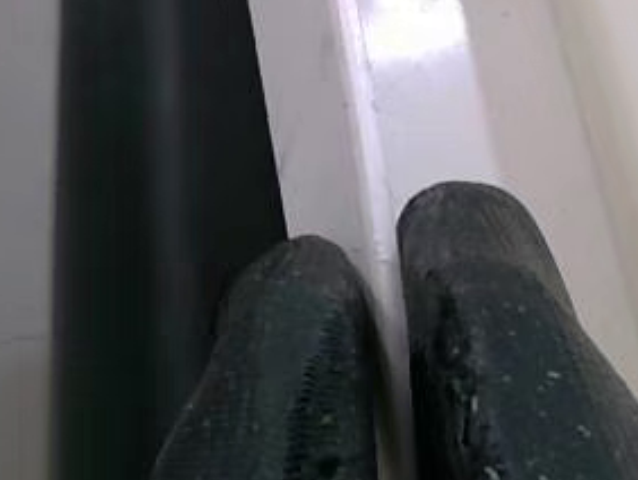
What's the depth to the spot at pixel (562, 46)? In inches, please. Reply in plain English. The spot at pixel (562, 46) lies at roughly 6.5 inches from the camera.
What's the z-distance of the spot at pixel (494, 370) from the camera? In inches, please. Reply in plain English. From where the picture was taken, the spot at pixel (494, 370) is about 2.5 inches away.
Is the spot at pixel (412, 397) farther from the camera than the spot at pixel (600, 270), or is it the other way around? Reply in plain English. Seen from the camera, of the spot at pixel (412, 397) and the spot at pixel (600, 270) the further one is the spot at pixel (600, 270).
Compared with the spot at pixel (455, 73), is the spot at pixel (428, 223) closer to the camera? yep
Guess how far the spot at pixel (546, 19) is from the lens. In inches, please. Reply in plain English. Relative to the camera, the spot at pixel (546, 19) sits at a depth of 6.4 inches.
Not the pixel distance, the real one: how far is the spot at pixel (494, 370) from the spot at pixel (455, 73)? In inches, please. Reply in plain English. A string stretched from the spot at pixel (494, 370) to the spot at pixel (455, 73) would measure 4.5 inches.
